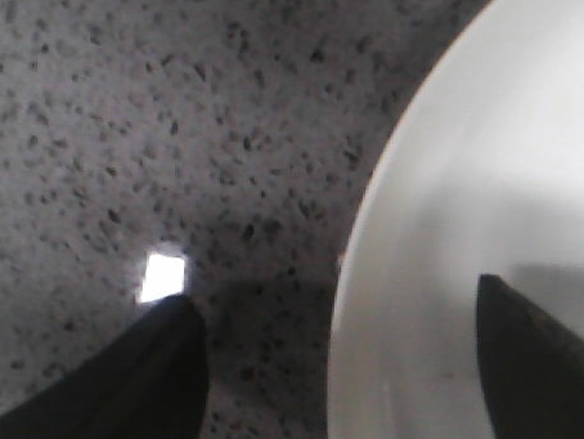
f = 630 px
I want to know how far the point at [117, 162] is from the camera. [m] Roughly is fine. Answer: Close to 0.13 metres.
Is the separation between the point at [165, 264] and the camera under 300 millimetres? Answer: Yep
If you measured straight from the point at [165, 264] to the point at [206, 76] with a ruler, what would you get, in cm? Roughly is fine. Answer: That's roughly 4 centimetres.
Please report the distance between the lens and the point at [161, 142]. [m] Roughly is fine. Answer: 0.13 metres from the camera.
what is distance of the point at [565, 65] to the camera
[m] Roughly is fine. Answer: 0.11 metres.
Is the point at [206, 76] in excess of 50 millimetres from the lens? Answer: Yep
